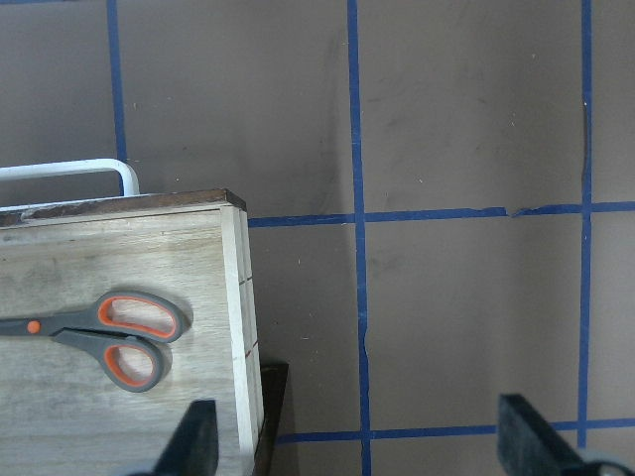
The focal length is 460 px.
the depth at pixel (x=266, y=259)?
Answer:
Approximately 486 mm
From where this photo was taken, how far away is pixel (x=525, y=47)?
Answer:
Approximately 464 mm
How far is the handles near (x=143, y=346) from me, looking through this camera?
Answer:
Approximately 361 mm
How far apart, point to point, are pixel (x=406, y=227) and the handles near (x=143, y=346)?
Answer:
Approximately 277 mm
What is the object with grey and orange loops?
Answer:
It is a pair of scissors.
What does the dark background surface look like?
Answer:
It is a dark grey surface marked with a grid of blue lines.
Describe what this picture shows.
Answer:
A pair of scissors with grey and orange handles lies on a pale, wood-grained surface at the left, beside a dark grey area with a blue grid, with dark gripper tips at the bottom edge.
